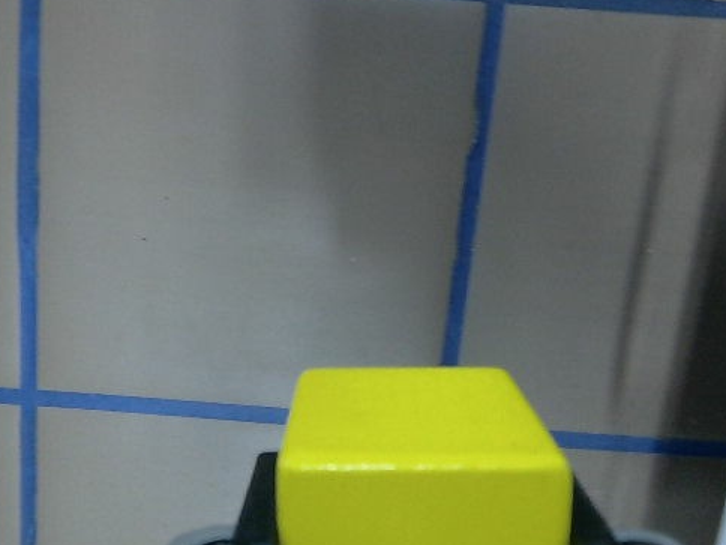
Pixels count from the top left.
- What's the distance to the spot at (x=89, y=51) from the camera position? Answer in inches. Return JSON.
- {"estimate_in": 14.1}
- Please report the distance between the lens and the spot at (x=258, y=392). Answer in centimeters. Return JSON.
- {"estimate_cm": 39.9}
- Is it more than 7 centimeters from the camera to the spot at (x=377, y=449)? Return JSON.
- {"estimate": true}
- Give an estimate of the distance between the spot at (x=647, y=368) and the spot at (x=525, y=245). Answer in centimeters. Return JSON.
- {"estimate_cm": 10.1}
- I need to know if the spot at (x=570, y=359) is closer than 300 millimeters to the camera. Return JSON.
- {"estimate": false}
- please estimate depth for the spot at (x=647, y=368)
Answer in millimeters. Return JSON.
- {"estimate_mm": 401}
